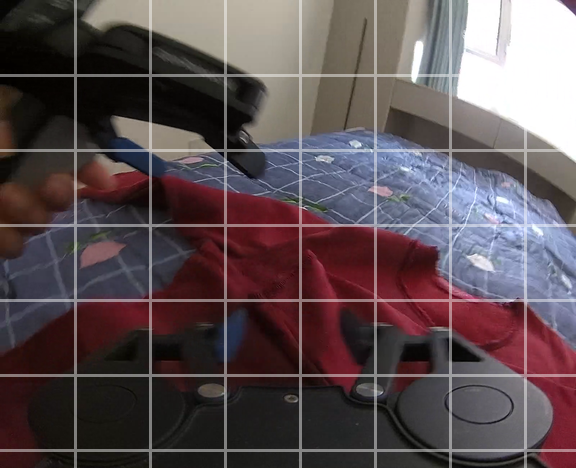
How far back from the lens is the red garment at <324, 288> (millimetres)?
201
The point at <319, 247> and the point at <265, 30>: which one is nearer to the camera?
point at <319, 247>
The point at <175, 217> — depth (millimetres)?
269
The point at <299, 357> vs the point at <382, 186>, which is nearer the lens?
point at <299, 357>
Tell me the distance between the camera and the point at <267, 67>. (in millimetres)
1298
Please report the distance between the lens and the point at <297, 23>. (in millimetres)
1235
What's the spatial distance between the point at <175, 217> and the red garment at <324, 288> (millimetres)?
176
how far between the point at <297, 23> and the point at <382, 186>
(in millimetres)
1475
